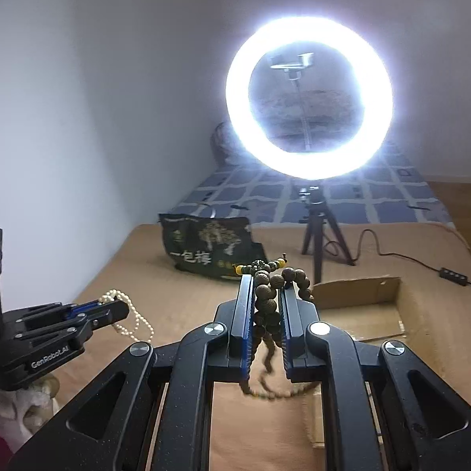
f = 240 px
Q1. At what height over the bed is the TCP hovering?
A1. 0.261 m

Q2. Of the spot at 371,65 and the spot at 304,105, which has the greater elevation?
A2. the spot at 371,65

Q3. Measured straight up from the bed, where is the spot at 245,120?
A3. 0.316 m

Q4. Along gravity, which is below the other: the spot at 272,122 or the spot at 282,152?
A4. the spot at 282,152

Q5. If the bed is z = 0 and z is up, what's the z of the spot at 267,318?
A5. 0.265 m

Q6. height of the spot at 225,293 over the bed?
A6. 0.000 m

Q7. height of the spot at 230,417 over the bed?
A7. 0.000 m

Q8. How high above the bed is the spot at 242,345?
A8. 0.286 m

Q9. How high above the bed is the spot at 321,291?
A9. 0.051 m

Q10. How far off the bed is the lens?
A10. 0.355 m

